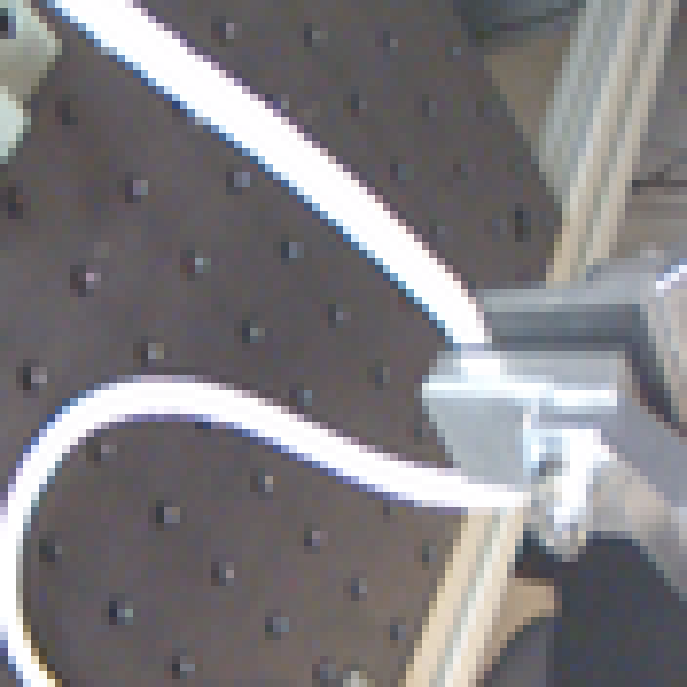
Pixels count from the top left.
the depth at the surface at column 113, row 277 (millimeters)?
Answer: About 220 mm
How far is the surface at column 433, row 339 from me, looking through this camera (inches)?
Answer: About 11.9 in
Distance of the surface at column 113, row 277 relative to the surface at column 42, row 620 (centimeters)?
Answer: About 7.4 cm
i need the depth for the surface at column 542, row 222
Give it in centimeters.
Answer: About 34.8 cm
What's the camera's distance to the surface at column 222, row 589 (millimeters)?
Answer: About 243 mm
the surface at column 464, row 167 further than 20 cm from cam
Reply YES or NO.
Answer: YES
